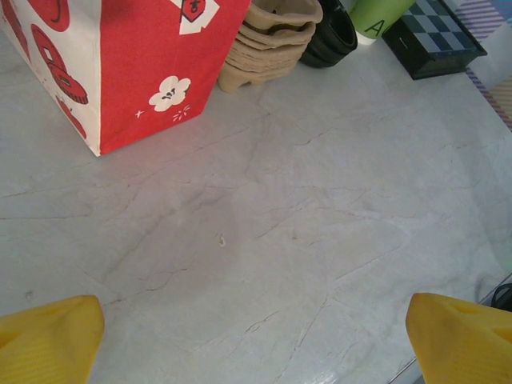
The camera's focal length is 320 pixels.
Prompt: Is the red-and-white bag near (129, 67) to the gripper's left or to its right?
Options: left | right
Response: left

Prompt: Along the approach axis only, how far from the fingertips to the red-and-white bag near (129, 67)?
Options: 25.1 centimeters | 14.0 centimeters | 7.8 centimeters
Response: 14.0 centimeters

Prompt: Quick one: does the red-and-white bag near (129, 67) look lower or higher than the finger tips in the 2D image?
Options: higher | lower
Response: higher

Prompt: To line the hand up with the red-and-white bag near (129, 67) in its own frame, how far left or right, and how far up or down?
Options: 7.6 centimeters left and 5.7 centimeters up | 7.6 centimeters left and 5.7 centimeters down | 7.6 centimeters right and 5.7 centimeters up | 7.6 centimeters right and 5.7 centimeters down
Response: 7.6 centimeters left and 5.7 centimeters up

